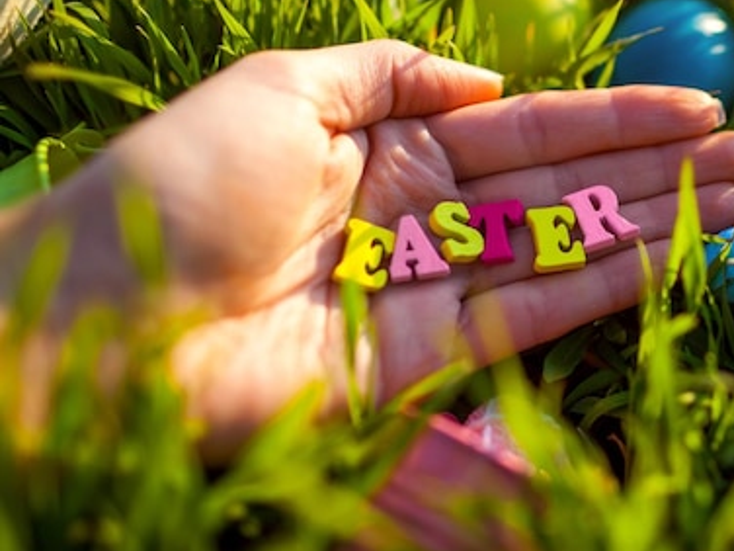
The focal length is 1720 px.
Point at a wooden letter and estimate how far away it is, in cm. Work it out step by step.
Pixel: (600, 217)
Edge pixels: (576, 192), (619, 239)
Size in the image = √((619 - 576)² + (239 - 192)²) = 64 px
True size ≈ 1.9 cm
Depth = focal length × true size / size in the image = 1720 × 1.9 / 64 = 51.1 cm
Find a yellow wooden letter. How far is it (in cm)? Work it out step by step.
Pixel: (366, 254)
Edge pixels: (362, 286), (369, 223)
Size in the image = √((369 - 362)² + (286 - 223)²) = 63 px
True size ≈ 1.8 cm
Depth = focal length × true size / size in the image = 1720 × 1.8 / 63 = 49.1 cm
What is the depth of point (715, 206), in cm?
50.7
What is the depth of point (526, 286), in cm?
48.9
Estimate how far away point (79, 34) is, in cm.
51.5
